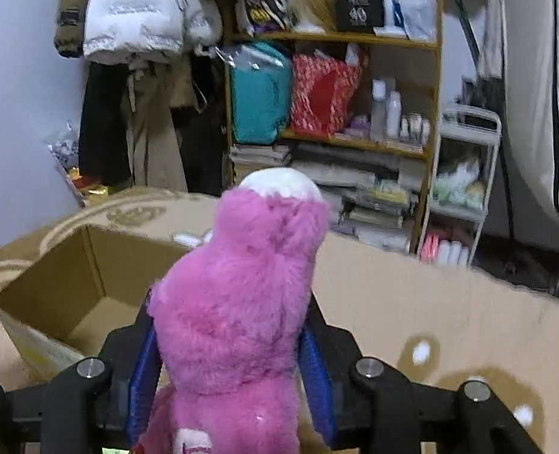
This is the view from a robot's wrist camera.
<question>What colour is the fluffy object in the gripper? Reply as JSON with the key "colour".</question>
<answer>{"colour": "pink"}</answer>
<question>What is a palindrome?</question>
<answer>A palindrome is a word or phrase that reads the same forwards and backwards, such as "level".</answer>
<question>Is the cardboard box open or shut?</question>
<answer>The cardboard box is open at the top.</answer>
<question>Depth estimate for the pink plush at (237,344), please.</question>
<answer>About 8.5cm.</answer>
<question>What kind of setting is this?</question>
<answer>It is an indoor room with shelves of belongings and clothes hanging on the wall.</answer>
